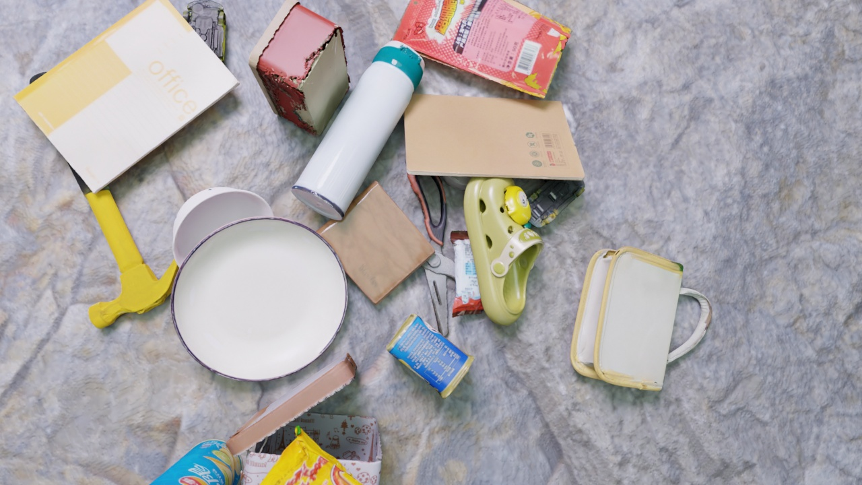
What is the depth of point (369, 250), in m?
0.730
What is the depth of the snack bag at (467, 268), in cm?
74.7
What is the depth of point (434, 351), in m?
0.679
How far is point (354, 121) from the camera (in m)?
0.694
